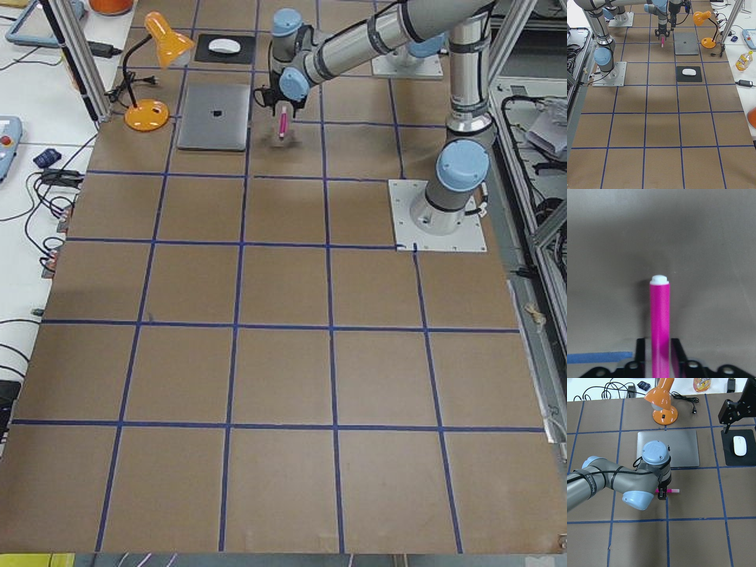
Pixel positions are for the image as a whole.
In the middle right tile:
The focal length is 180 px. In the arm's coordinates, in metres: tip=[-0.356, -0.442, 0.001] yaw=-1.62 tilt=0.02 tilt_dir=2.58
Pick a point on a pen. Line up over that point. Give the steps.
Pen: pixel (659, 318)
Where the gripper would land: (657, 349)
Gap right in the image ≈ 0.001 m
Gap up in the image ≈ 0.032 m
Image right, in the arm's axes = (cos(yaw), sin(yaw)) = (cos(-1.62), sin(-1.62)) = (-0.049, -0.999)
Image up, in the arm's axes = (-sin(yaw), cos(yaw)) = (0.999, -0.049)
Move = gap right * image right + gap up * image up = 0.001 * (-0.049, -0.999) + 0.032 * (0.999, -0.049) = (0.032, -0.003) m
Goal = tip + move = (-0.356, -0.442) + (0.032, -0.003) = (-0.324, -0.445) m
Distance to move = sqrt(0.032^2 + (-0.003)^2) = 0.032 m
Lined up already (within 0.02 m)? 0.032 >= 0.02, so no
